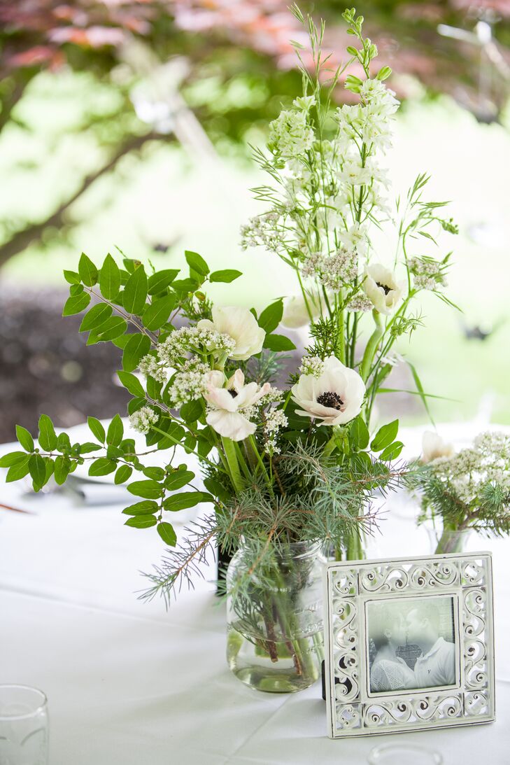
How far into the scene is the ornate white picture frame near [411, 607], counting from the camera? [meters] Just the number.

1.119

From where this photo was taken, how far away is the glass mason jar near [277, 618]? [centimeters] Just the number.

115.1

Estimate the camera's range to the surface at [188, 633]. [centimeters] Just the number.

133.2

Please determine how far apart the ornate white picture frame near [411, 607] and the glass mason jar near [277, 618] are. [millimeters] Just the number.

129

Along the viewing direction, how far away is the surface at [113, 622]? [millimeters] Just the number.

1361

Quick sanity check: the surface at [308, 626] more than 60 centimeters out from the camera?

yes

